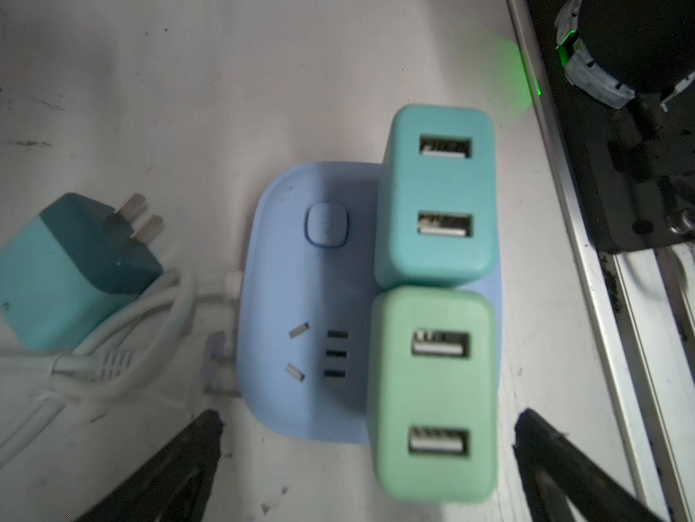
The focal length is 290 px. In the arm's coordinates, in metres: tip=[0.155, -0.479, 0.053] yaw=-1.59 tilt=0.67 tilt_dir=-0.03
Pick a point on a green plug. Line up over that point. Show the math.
Green plug: pixel (435, 397)
Where the gripper would land: (364, 424)
Offset right in the picture ≈ 0.015 m
Offset up in the picture ≈ 0.015 m
Picture right, in the arm's axes = (cos(yaw), sin(yaw)) = (cos(-1.59), sin(-1.59)) = (-0.019, -1.000)
Picture up, in the arm's axes = (-sin(yaw), cos(yaw)) = (1.000, -0.019)
Move = offset right × picture right + offset up × picture up = 0.015 × (-0.019, -1.000) + 0.015 × (1.000, -0.019) = (0.015, -0.015) m
Goal = tip + move = (0.155, -0.479) + (0.015, -0.015) = (0.170, -0.494) m
Length of the move = √(0.015² + (-0.015)²) = 0.021 m
Lined up before the move (within 0.02 m)? 0.021 ≥ 0.02, so no
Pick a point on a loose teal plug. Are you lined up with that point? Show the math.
Loose teal plug: pixel (65, 275)
Where the gripper would land: (364, 424)
Offset right in the picture ≈ -0.113 m
Offset up in the picture ≈ 0.047 m
Picture right, in the arm's axes = (cos(yaw), sin(yaw)) = (cos(-1.59), sin(-1.59)) = (-0.019, -1.000)
Picture up, in the arm's axes = (-sin(yaw), cos(yaw)) = (1.000, -0.019)
Move = offset right × picture right + offset up × picture up = -0.113 × (-0.019, -1.000) + 0.047 × (1.000, -0.019) = (0.049, 0.112) m
Goal = tip + move = (0.155, -0.479) + (0.049, 0.112) = (0.204, -0.367) m
Length of the move = √(0.049² + 0.112²) = 0.122 m
Lined up (within 0.02 m)? 0.122 ≥ 0.02, so no
